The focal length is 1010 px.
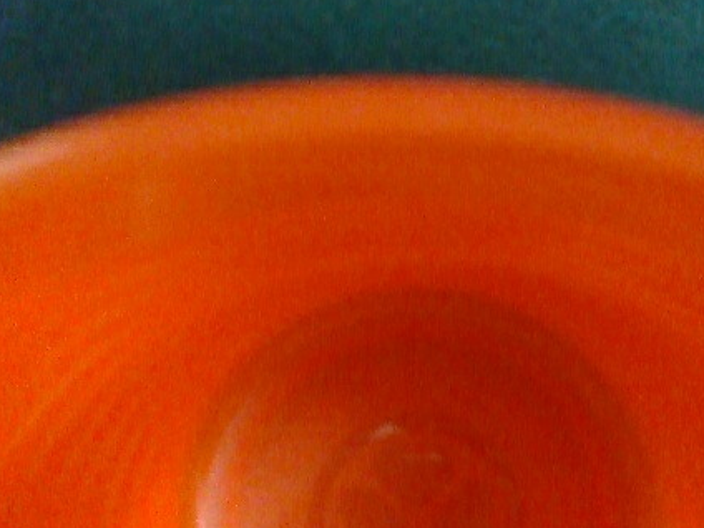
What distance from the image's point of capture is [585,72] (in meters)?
0.116

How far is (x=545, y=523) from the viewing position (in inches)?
4.68

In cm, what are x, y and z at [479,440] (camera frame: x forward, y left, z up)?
(11.9, -1.5, -2.1)

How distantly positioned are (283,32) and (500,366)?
0.047 meters

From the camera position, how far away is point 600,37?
116mm

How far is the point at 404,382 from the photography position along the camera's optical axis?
11.9 centimetres

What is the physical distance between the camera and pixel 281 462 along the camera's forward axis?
0.395ft

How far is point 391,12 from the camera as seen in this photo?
0.385ft

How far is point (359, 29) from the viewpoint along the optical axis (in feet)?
0.386

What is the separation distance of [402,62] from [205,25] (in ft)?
0.078

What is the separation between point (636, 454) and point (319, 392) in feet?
0.122

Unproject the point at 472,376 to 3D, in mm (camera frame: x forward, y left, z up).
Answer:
(118, -14, -13)

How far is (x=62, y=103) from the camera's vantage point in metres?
0.121

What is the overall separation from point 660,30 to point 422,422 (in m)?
0.054

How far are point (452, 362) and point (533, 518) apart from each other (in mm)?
21

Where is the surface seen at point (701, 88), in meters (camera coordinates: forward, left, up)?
(0.115, -0.041, 0.020)

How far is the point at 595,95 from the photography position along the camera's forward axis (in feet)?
0.380
